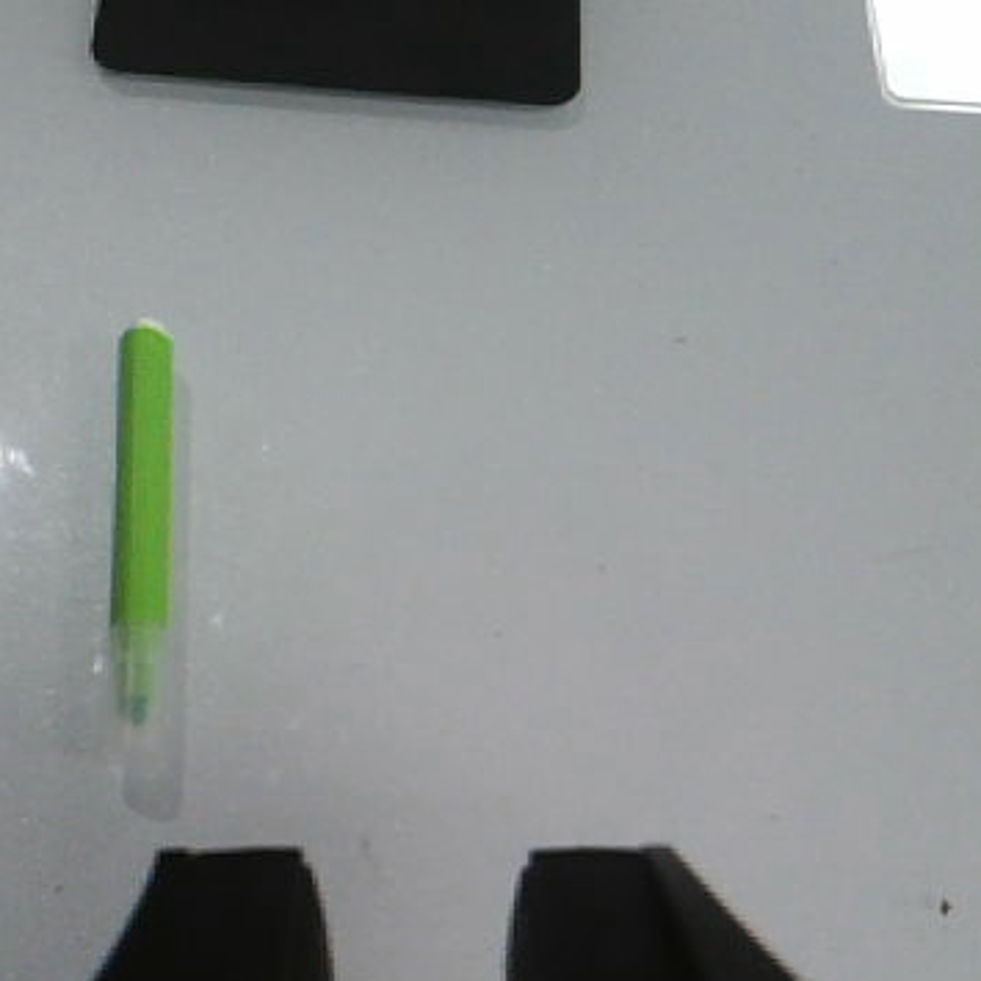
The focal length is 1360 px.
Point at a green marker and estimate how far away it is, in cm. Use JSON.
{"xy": [147, 349], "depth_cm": 39.6}
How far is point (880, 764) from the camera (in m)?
0.370
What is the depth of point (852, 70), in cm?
47.3
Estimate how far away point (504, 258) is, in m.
0.433
